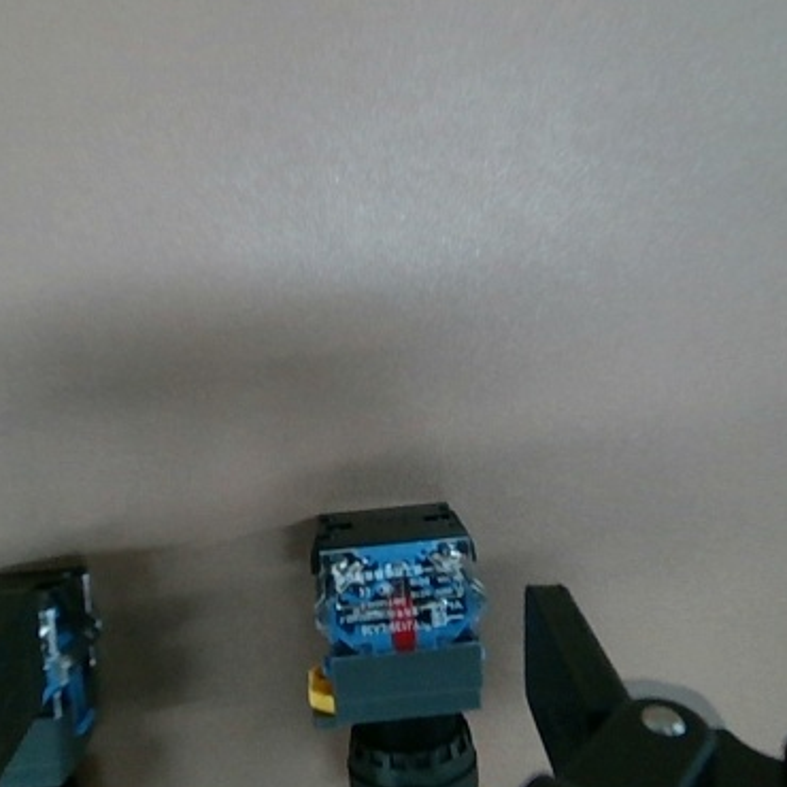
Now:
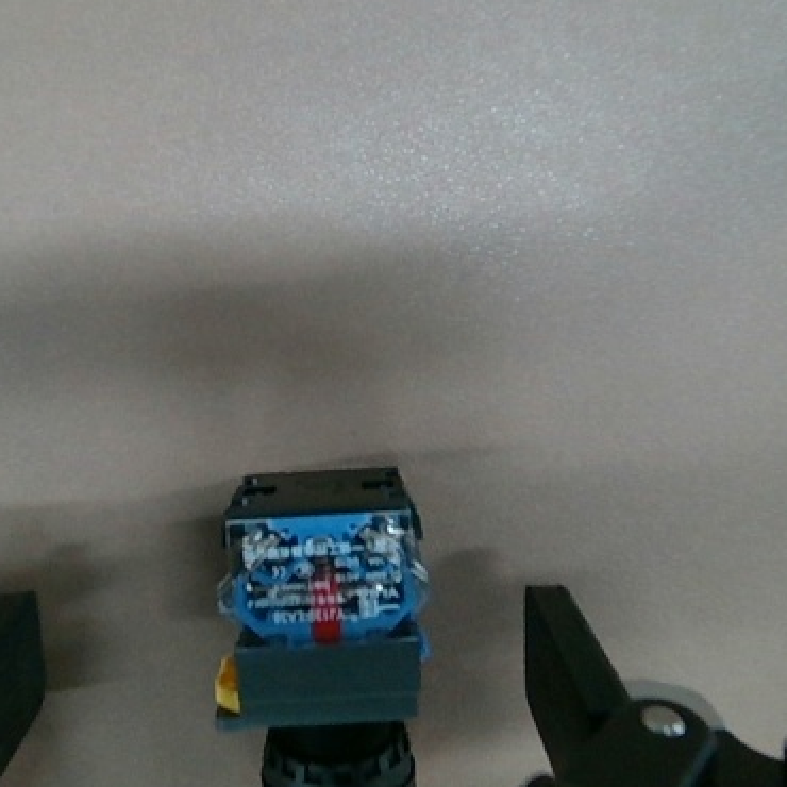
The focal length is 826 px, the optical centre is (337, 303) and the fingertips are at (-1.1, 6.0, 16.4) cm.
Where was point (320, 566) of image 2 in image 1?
[398, 585]
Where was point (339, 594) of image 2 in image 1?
[414, 608]
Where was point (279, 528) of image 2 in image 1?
[362, 556]
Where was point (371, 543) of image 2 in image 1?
[438, 565]
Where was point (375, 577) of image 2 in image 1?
[443, 593]
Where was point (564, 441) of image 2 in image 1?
[585, 445]
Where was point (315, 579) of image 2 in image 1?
[394, 597]
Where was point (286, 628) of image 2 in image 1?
[371, 639]
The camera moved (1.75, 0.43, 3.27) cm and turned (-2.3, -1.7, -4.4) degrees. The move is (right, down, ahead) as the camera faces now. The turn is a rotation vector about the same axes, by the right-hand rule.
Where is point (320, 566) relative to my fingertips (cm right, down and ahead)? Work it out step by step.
Match in image 1: (398, 585)
Lens distortion: small
Without the rotation = (398, 585) rotated by (2.3, 1.7, 4.4) degrees = (401, 554)
Disparity in x = 401 - 320 = 81 px
Pixels from centre = 401 - 337 = 64 px
Depth = (focal length · move right - pixels from centre · move ahead) / disparity = (826 · 1.75 - 64 · 3.27) / 81 = (1445.5 - 209.28) / 81 = 1236.22 / 81 = 15.3 cm
Right of the camera = (x - centre x) · depth / focal length = (320 - 337) · 15.3 / 826 = -0.3 cm
Down from the camera = (y - centre y) · depth / focal length = (566 - 303) · 15.3 / 826 = 4.9 cm
From the fingertips = (right, down, depth) - fingertips = (-0.3, 4.9, 15.3) - (-1.1, 6.0, 16.4) = (0.8, -1.1, -1.1) cm
Between the fingers? maybe
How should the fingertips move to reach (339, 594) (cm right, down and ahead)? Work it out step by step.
Match in image 1: (414, 608)
Lens distortion: small
Without the rotation = (414, 608) rotated by (2.3, 1.7, 4.4) degrees = (415, 578)
Disparity in x = 415 - 339 = 76 px
Pixels from centre = 415 - 337 = 78 px
Depth = (focal length · move right - pixels from centre · move ahead) / disparity = (826 · 1.75 - 78 · 3.27) / 76 = (1445.5 - 255.06) / 76 = 1190.44 / 76 = 15.7 cm
Right of the camera = (x - centre x) · depth / focal length = (339 - 337) · 15.7 / 826 = 0.0 cm
Down from the camera = (y - centre y) · depth / focal length = (594 - 303) · 15.7 / 826 = 5.5 cm
From the fingertips = (right, down, depth) - fingertips = (0.0, 5.5, 15.7) - (-1.1, 6.0, 16.4) = (1.1, -0.5, -0.7) cm
Between the fingers? yes
